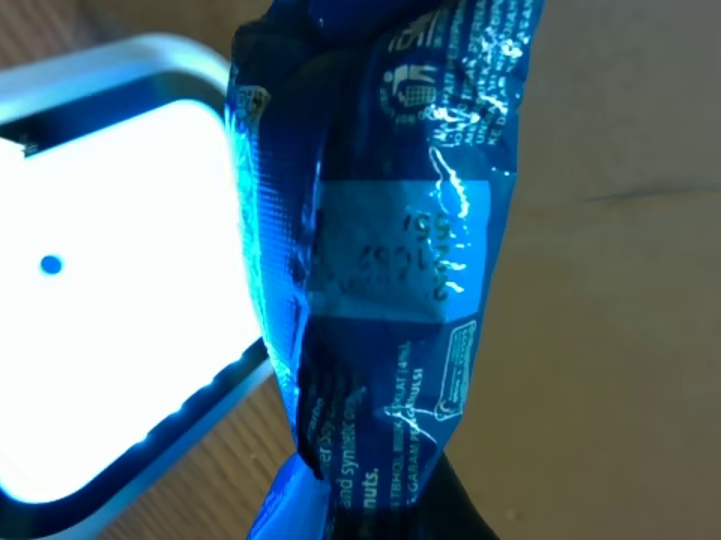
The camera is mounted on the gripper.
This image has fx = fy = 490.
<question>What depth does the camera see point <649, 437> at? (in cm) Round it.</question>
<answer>around 22 cm</answer>
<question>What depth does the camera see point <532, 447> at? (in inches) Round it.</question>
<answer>around 10 in</answer>
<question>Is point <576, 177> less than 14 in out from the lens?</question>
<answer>yes</answer>
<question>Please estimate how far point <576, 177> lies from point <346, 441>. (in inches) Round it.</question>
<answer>around 6 in</answer>
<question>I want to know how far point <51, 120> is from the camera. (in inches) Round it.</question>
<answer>around 4 in</answer>
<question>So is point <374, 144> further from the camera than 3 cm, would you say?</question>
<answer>yes</answer>
